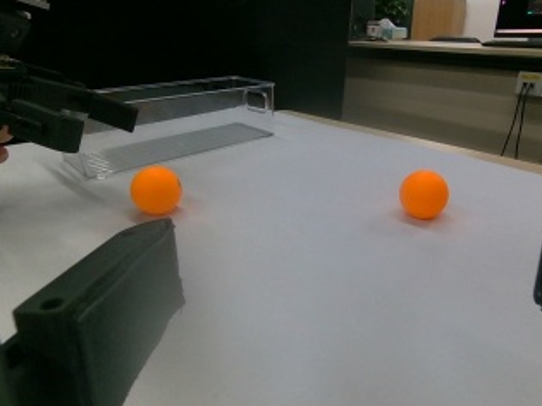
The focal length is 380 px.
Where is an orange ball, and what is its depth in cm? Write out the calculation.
Pixel: (424, 190)
Opposite edges: (400, 195), (448, 195)
Apparent size = 448 - 400 = 48 px
Physical size ≈ 3.8 cm
Distance = focal length * physical size / apparent size = 380 * 3.8 / 48 = 30.1 cm
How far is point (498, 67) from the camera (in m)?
1.42
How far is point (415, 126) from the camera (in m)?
1.71
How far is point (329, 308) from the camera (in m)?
0.21
